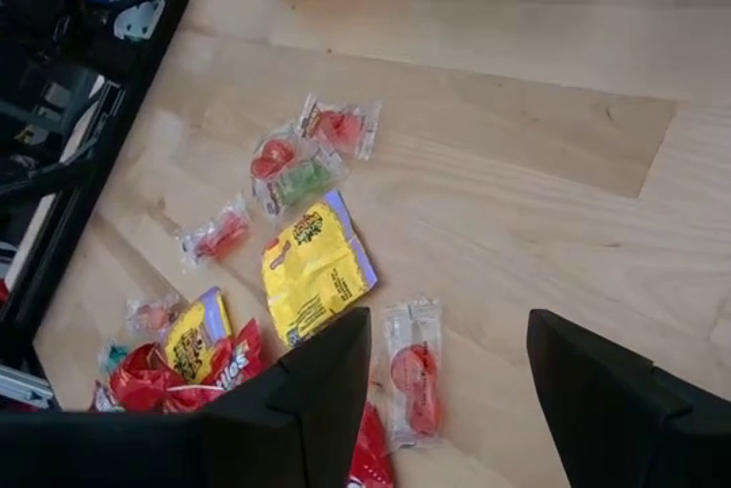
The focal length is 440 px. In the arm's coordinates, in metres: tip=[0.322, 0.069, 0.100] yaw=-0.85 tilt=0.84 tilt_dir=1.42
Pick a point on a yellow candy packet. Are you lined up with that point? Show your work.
Yellow candy packet: pixel (317, 269)
Where the gripper would land if lowered straight down: (576, 337)
Offset right in the image ≈ -0.150 m
Offset up in the image ≈ 0.046 m
Image right, in the arm's axes = (cos(yaw), sin(yaw)) = (cos(-0.85), sin(-0.85)) = (0.660, -0.751)
Image up, in the arm's axes = (-sin(yaw), cos(yaw)) = (0.751, 0.660)
Move = offset right × image right + offset up × image up = -0.150 × (0.660, -0.751) + 0.046 × (0.751, 0.660) = (-0.064, 0.143) m
New position = tip + move = (0.322, 0.069) + (-0.064, 0.143) = (0.258, 0.212) m
Length of the move = √((-0.064)² + 0.143²) = 0.157 m
Lined up (within 0.02 m)? 0.157 ≥ 0.02, so no
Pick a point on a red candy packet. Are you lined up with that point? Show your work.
Red candy packet: pixel (364, 458)
Where the gripper would land if lowered straight down: (576, 337)
Offset right in the image ≈ -0.107 m
Offset up in the image ≈ -0.059 m
Image right, in the arm's axes = (cos(yaw), sin(yaw)) = (cos(-0.85), sin(-0.85)) = (0.660, -0.751)
Image up, in the arm's axes = (-sin(yaw), cos(yaw)) = (0.751, 0.660)
Move = offset right × image right + offset up × image up = -0.107 × (0.660, -0.751) + (-0.059) × (0.751, 0.660) = (-0.115, 0.041) m
New position = tip + move = (0.322, 0.069) + (-0.115, 0.041) = (0.207, 0.110) m
Length of the move = √((-0.115)² + 0.041²) = 0.122 m
Lined up (within 0.02 m)? 0.122 ≥ 0.02, so no
